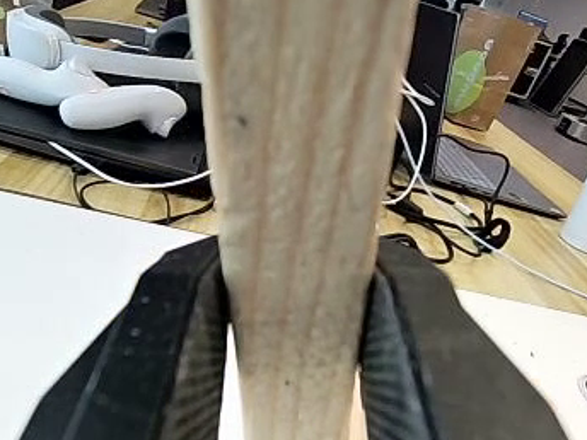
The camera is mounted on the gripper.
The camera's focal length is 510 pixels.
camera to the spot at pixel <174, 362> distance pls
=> About 63 millimetres.
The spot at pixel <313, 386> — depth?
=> 90 millimetres or so.
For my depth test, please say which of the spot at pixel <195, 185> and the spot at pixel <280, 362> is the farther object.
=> The spot at pixel <195, 185> lies farther out.
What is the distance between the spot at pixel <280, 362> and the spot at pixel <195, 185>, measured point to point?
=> They're about 456 millimetres apart.
